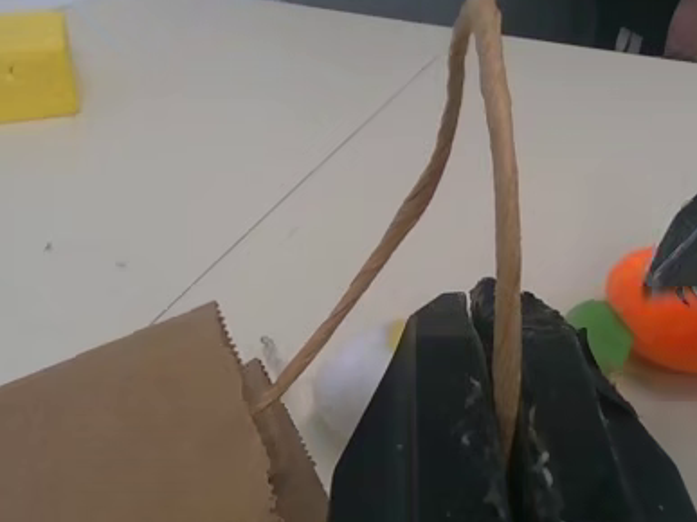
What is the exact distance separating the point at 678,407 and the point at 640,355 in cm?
2.7

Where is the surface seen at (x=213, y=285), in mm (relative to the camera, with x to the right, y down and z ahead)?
(-65, 12, 353)

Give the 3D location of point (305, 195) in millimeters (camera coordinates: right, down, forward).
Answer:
(-25, -39, 421)

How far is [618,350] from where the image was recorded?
27.4 centimetres

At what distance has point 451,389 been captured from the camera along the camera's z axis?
6.7 centimetres

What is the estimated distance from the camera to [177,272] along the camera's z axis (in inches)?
14.25

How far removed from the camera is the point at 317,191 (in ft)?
1.391

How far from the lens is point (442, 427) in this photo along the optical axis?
2.47 inches

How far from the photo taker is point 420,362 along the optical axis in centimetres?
7.1

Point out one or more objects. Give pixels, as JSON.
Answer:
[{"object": "carrot toy", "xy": [690, 323]}]

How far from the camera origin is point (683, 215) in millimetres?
156

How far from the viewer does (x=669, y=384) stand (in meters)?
0.282
